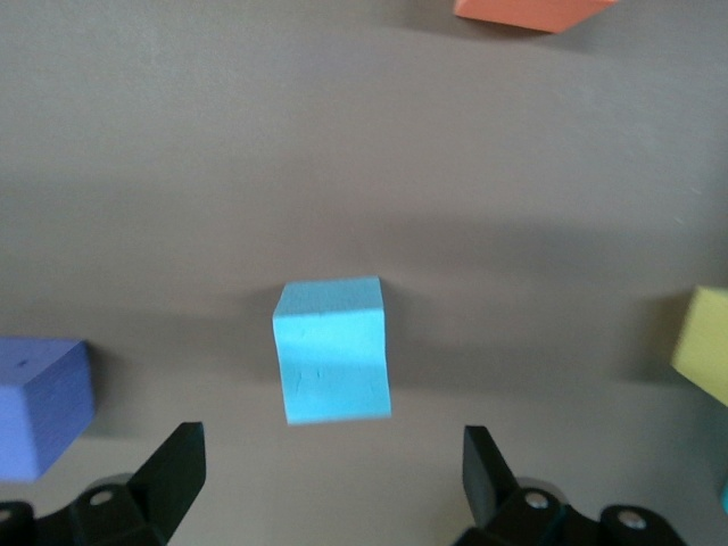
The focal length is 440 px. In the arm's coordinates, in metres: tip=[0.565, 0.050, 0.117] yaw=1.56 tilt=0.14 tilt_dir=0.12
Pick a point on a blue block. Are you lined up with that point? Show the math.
Blue block: at (327, 321)
Where the gripper would land: (342, 357)
Error right in the image ≈ -0.007 m
Error up in the image ≈ 0.021 m
Image right, in the arm's axes = (cos(yaw), sin(yaw)) = (cos(1.56), sin(1.56)) = (0.011, 1.000)
Image up, in the arm's axes = (-sin(yaw), cos(yaw)) = (-1.000, 0.011)
Move = error right · image right + error up · image up = -0.007 · (0.011, 1.000) + 0.021 · (-1.000, 0.011) = (-0.021, -0.007) m
Goal = tip + move = (0.565, 0.050) + (-0.021, -0.007) = (0.544, 0.043) m
Length of the move = √((-0.021)² + (-0.007)²) = 0.022 m
Lined up (within 0.02 m)? 0.022 ≥ 0.02, so no
